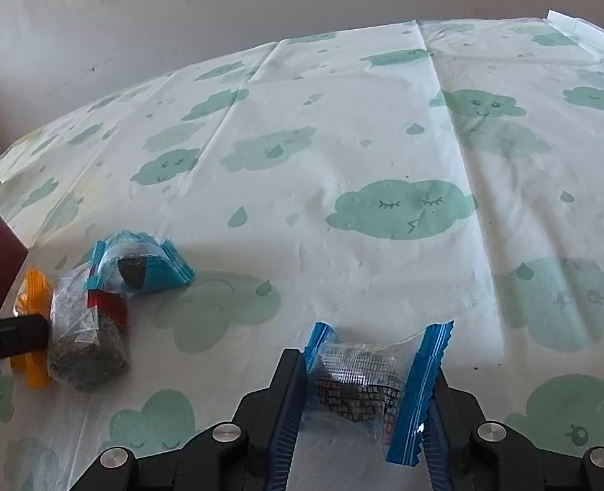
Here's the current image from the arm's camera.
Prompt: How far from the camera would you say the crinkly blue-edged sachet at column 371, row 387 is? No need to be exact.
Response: Approximately 4 in.

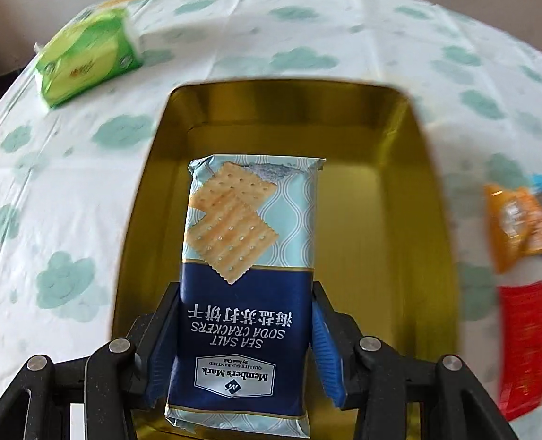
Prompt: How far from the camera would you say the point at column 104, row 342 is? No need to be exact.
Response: Approximately 6 in.

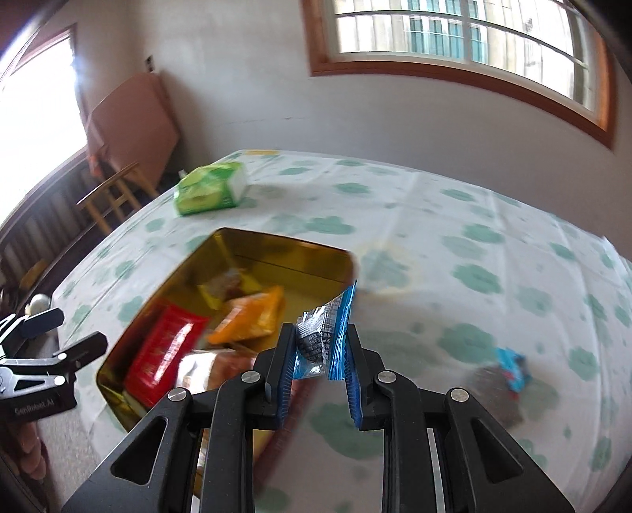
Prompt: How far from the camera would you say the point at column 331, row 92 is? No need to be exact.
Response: Approximately 39 in.

